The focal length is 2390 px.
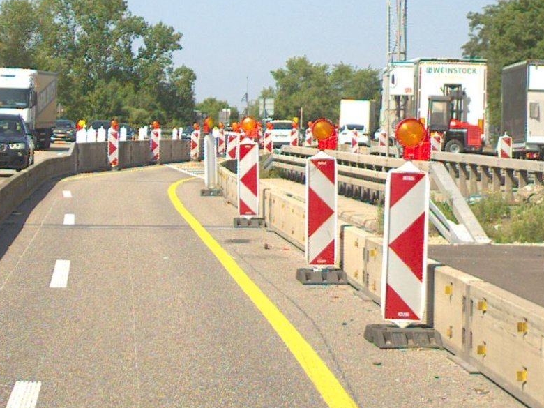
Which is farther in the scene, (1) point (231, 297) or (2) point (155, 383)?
(1) point (231, 297)

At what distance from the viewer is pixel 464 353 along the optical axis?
16.0m

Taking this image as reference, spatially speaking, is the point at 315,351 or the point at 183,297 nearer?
the point at 315,351

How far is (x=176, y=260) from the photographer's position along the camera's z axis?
25.3 m

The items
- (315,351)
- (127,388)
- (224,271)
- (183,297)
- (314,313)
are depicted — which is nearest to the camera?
(127,388)

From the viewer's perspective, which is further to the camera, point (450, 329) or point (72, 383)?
point (450, 329)

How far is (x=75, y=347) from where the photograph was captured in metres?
15.8

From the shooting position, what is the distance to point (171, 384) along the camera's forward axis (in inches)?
540

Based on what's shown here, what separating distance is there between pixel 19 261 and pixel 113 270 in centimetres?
162

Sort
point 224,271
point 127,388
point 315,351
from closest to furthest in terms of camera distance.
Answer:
point 127,388 → point 315,351 → point 224,271

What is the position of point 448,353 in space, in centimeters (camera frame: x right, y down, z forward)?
(118, 100, 1607)

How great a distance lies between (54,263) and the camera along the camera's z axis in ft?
80.4

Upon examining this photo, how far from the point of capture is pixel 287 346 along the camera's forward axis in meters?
16.2

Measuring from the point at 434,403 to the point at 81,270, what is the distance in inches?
425

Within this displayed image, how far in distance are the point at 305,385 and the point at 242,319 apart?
4.43 metres

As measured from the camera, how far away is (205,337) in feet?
54.3

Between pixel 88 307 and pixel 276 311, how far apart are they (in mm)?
1497

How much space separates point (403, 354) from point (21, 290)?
586 cm

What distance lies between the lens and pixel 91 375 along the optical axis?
559 inches

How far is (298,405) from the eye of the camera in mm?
12780

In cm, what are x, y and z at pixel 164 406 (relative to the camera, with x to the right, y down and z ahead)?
(-57, 107, 1269)

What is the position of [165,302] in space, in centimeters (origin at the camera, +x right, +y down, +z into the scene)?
(-88, 81, 1984)

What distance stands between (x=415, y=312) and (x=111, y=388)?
3.66 m
